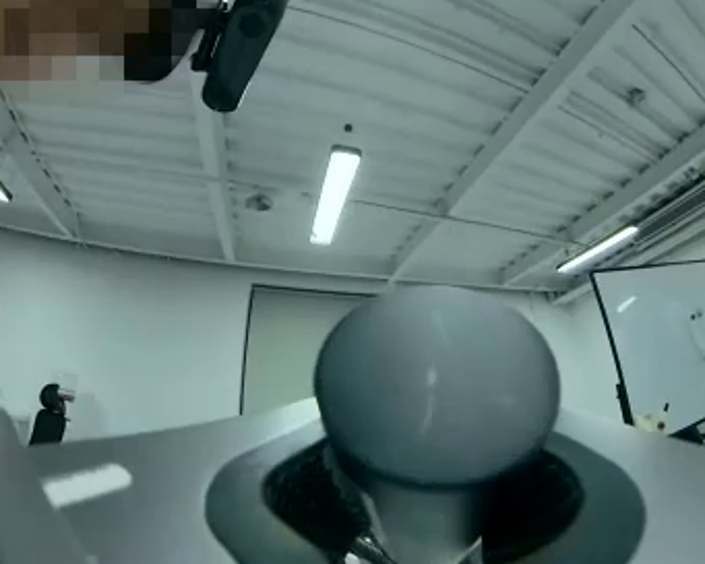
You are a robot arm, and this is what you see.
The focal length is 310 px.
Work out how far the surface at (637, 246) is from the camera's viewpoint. Close to 2967 millimetres.
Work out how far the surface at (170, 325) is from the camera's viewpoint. Close to 3408 millimetres.
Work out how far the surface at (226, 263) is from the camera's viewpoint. Close to 3550 millimetres.
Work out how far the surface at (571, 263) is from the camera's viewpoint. Close to 3228 millimetres.
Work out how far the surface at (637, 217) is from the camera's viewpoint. Close to 2709 millimetres.
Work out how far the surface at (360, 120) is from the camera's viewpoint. Close to 1917 millimetres.
